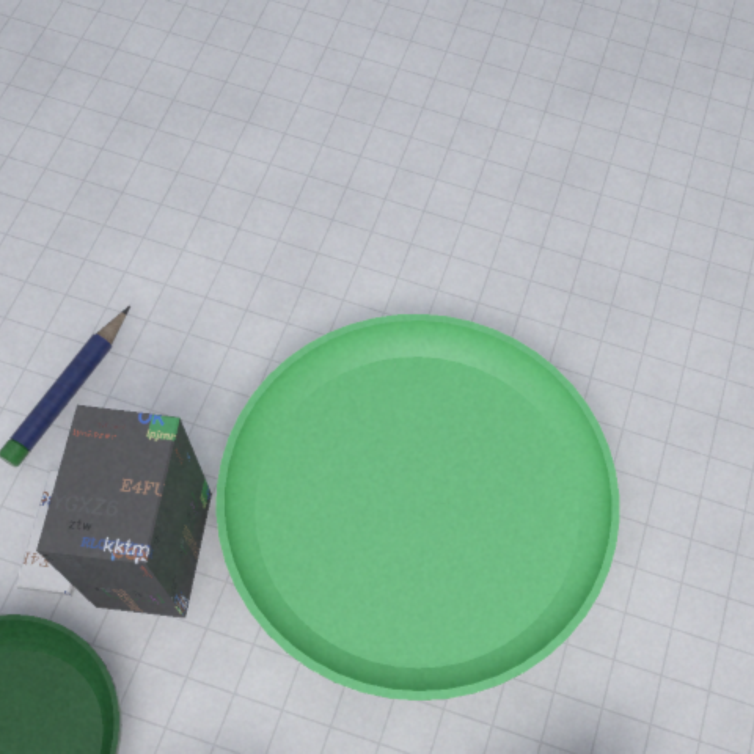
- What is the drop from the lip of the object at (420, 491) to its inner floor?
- 1.5 centimetres
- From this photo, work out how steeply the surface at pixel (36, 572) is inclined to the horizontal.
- 0°
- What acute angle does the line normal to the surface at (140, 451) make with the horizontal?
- 90°
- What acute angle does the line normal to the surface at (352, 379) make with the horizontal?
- 89°
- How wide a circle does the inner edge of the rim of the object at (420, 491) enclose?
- 16.3 centimetres
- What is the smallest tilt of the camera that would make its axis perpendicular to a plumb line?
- 65°
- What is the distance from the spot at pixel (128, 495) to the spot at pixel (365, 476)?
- 12.2 centimetres
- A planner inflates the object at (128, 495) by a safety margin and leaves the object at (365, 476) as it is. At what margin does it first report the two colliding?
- 0.5 centimetres
